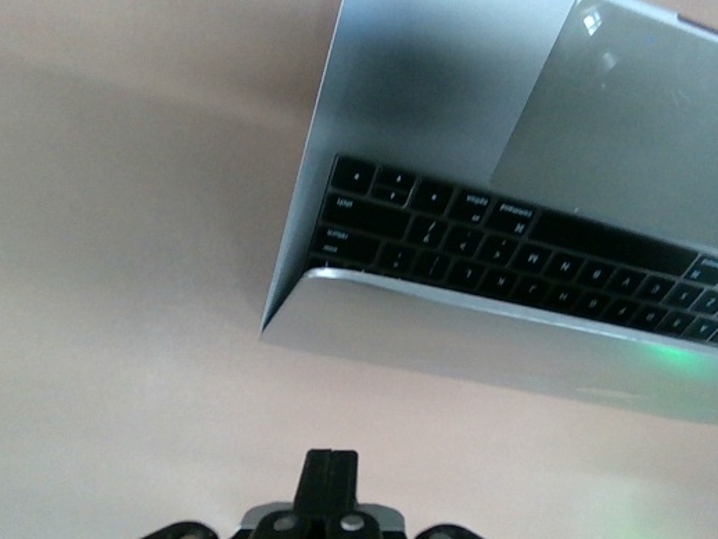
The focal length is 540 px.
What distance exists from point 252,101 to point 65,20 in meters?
0.075

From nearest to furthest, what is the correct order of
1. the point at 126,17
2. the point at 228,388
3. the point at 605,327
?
the point at 126,17, the point at 605,327, the point at 228,388

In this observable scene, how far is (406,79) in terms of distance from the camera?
0.220 meters

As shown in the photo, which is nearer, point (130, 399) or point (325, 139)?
point (325, 139)

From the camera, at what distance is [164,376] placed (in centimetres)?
32.1

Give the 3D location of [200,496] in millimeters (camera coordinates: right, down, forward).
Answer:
(-118, 169, 395)

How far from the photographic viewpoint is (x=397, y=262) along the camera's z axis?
0.272 m

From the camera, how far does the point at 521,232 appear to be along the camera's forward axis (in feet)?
0.866

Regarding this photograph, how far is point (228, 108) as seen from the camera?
23.0cm

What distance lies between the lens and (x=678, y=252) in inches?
10.86

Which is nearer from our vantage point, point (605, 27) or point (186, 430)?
point (605, 27)

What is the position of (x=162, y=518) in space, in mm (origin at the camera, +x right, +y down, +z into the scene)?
(-152, 194, 412)

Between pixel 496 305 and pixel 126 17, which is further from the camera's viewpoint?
pixel 496 305

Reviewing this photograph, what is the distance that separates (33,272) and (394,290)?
0.185 meters

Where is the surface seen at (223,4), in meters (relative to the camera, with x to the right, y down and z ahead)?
(-0.052, -0.101, 0.207)

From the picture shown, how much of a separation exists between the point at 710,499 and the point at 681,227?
11.47 inches

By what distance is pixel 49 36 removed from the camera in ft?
0.692

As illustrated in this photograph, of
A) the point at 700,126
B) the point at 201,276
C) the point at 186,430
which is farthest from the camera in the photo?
the point at 186,430

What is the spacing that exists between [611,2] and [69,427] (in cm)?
37.7

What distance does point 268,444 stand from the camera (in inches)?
14.25

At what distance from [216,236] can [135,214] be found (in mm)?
39

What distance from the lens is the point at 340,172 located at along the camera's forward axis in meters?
0.243

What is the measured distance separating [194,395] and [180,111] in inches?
7.07
